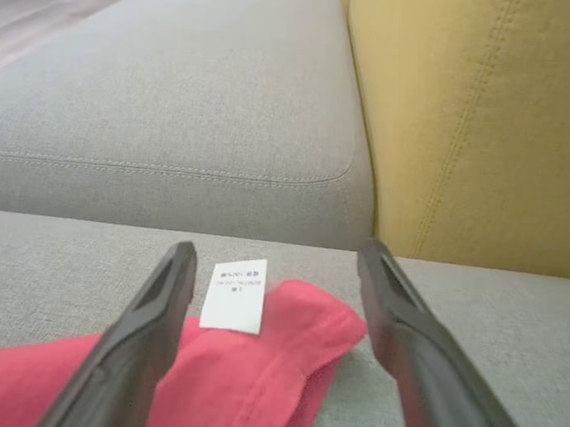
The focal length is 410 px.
- the surface at (377, 160) depth (from camera): 50 centimetres
- small white printed label position in the image: (235, 295)
- distance camera to the mustard-yellow sofa backrest at (568, 55): 27 centimetres
